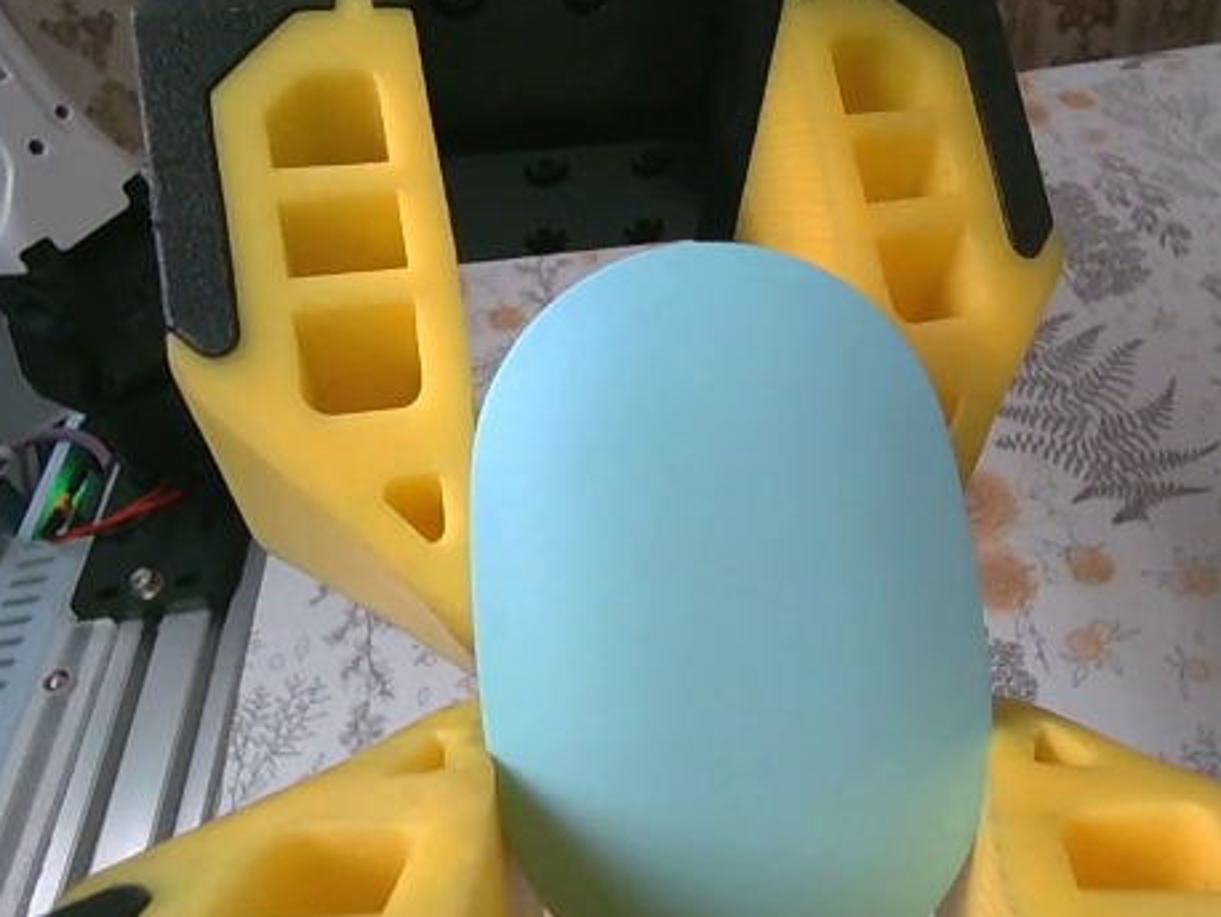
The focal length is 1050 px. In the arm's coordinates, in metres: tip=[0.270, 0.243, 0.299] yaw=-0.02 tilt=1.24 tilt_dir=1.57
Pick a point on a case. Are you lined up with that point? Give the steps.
Case: at (721, 659)
Spot straight below the gripper: (735, 763)
Error right in the image ≈ 0.000 m
Error up in the image ≈ -0.003 m
Image right, in the arm's axes = (cos(yaw), sin(yaw)) = (cos(-0.02), sin(-0.02)) = (1.000, -0.020)
Image up, in the arm's axes = (-sin(yaw), cos(yaw)) = (0.020, 1.000)
Move = error right × image right + error up × image up = 0.000 × (1.000, -0.020) + (-0.003) × (0.020, 1.000) = (0.000, -0.003) m
Goal = tip + move = (0.270, 0.243) + (0.000, -0.003) = (0.270, 0.240) m
Length of the move = √(0.000² + (-0.003)²) = 0.003 m
Lined up (within 0.02 m)? 0.003 < 0.02, so yes
